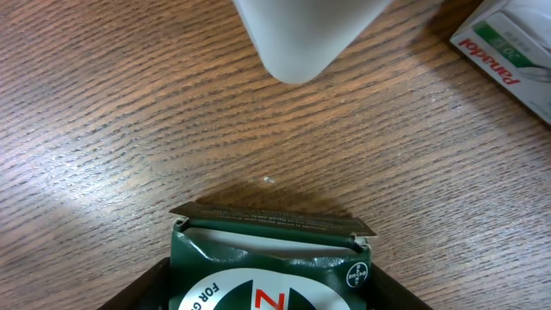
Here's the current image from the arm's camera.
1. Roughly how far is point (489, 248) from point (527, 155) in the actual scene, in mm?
It comes to 37mm.
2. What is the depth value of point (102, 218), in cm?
It's about 11.1cm away.
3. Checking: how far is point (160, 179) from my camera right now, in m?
Roughly 0.107m.
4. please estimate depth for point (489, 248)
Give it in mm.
It's about 104mm away.
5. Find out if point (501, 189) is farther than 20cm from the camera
nope
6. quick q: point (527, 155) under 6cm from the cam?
nope
